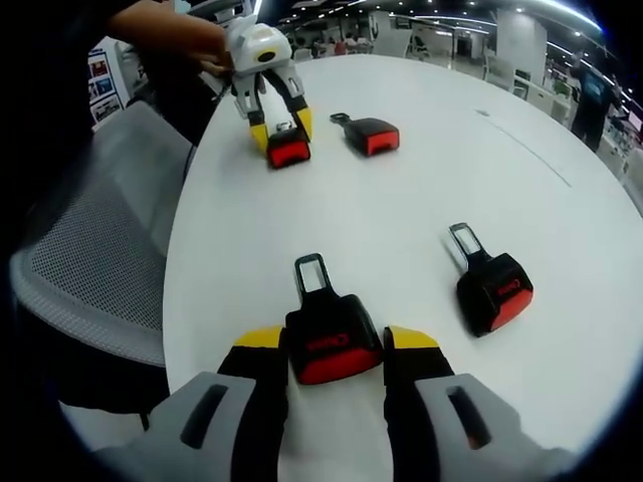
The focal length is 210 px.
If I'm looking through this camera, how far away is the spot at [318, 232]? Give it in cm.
18.7 cm.
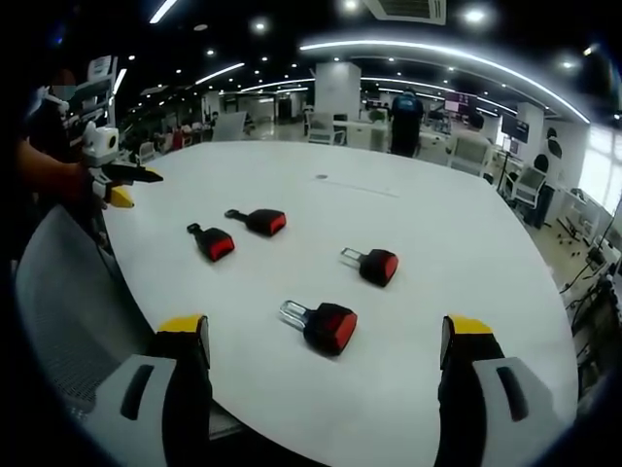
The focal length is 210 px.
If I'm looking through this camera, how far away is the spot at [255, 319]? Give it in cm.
22.9 cm.
